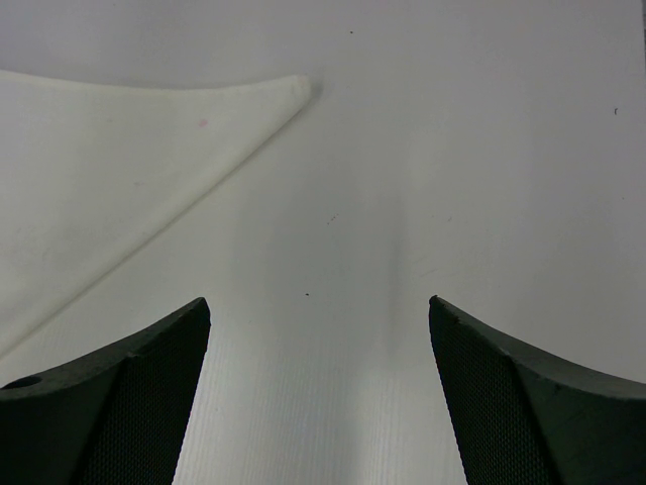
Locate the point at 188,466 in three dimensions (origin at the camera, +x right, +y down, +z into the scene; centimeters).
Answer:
(-11.0, 18.5, 32.5)

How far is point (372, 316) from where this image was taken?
1.129 ft

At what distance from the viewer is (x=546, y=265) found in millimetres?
348

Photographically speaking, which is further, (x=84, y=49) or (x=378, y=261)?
(x=84, y=49)

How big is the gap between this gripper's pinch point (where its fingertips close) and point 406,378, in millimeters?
218

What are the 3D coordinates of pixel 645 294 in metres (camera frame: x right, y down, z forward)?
(0.282, 0.044, 0.339)

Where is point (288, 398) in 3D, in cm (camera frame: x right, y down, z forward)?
(-2.8, 13.1, 33.3)

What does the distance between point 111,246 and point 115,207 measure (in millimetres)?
37

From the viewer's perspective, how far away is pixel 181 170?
38.0cm

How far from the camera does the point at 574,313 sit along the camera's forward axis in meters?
0.34

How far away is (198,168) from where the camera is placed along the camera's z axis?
0.38 m

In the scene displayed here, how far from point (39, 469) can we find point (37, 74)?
0.48m

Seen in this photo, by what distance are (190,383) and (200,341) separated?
0.01m

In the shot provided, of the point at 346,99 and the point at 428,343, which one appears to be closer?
the point at 428,343

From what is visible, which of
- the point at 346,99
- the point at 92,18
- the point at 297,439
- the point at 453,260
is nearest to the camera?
the point at 297,439

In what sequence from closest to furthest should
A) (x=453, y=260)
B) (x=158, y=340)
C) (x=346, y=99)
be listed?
(x=158, y=340)
(x=453, y=260)
(x=346, y=99)

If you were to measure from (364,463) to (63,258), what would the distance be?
0.33 m

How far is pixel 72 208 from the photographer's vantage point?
0.38m

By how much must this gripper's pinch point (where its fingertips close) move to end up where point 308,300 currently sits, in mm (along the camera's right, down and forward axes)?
(-9, 29, 200)

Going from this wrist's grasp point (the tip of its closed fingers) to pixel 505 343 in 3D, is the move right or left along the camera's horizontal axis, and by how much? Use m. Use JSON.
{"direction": "right", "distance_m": 0.047}

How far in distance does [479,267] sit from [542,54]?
0.753 ft

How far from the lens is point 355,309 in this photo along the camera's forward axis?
1.135 ft

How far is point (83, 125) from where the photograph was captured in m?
0.40

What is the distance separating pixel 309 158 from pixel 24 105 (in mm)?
302

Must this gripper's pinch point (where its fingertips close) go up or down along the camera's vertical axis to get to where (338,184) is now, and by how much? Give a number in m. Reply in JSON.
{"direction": "up", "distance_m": 0.076}

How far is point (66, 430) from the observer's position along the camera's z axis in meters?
0.07
